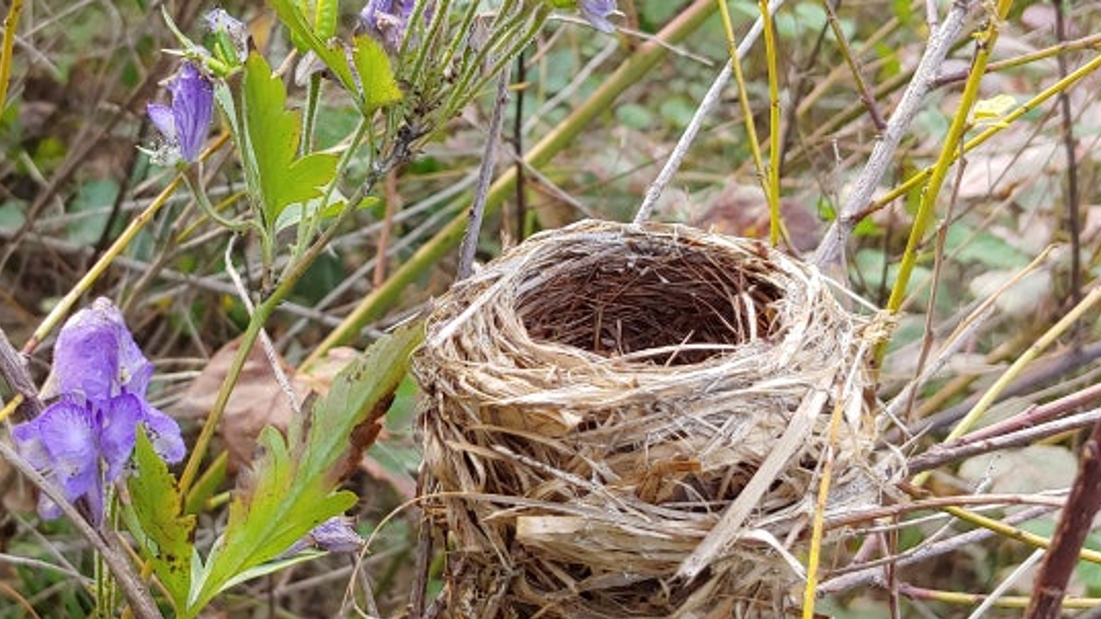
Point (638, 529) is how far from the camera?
41 centimetres
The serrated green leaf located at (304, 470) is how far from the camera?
37 centimetres
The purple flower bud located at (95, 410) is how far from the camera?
37 centimetres
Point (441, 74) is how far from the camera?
38 centimetres
